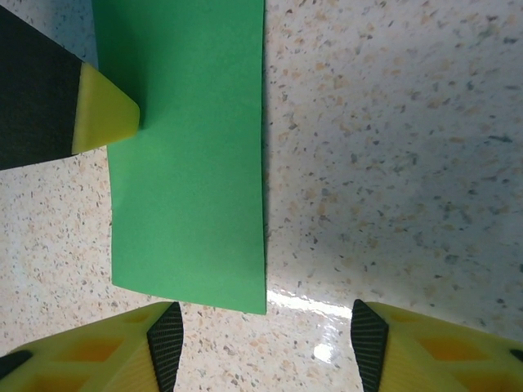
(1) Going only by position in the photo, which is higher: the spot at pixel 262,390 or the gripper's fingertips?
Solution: the gripper's fingertips
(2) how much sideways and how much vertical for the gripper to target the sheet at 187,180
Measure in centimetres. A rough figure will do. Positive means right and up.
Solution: [-4, +1]
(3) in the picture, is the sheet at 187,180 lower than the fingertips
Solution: no
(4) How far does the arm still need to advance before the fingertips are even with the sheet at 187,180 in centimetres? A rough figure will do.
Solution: 7
